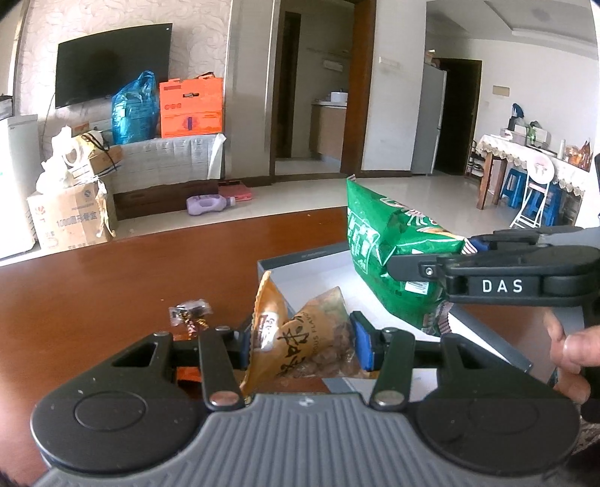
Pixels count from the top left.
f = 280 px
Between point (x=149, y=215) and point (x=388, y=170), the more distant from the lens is point (x=388, y=170).
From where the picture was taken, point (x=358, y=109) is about 9.0 feet away.
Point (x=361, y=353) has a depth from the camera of 0.4 feet.
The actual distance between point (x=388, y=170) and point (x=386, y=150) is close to 0.9 feet.
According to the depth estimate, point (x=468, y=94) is 13.0 feet from the camera.
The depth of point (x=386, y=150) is 10.4 feet.
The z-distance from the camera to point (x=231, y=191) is 6.7 feet.
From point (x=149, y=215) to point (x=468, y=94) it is 17.5 feet.
